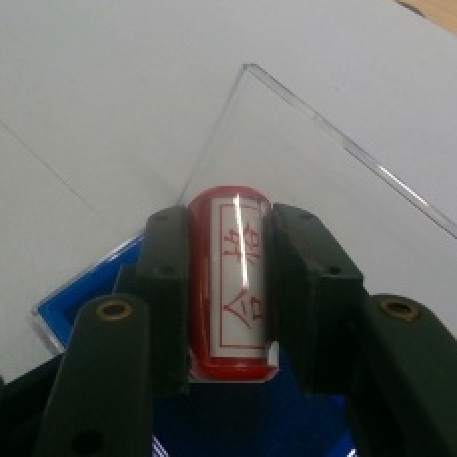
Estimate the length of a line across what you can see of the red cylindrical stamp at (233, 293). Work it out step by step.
Actual size: about 4.1 cm
Endpoints: (233, 186), (233, 382)
Size in pixels = 382 - 186 = 196 px
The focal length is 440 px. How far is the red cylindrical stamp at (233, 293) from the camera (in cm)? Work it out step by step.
Distance = focal length * actual size / size in pixels = 440 * 4.1 / 196 = 9.2 cm
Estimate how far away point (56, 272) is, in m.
0.219
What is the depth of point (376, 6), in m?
0.345
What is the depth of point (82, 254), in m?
0.224
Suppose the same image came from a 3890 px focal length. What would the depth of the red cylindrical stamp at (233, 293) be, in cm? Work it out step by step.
Distance = focal length * actual size / size in pixels = 3890 * 4.1 / 196 = 81.4 cm
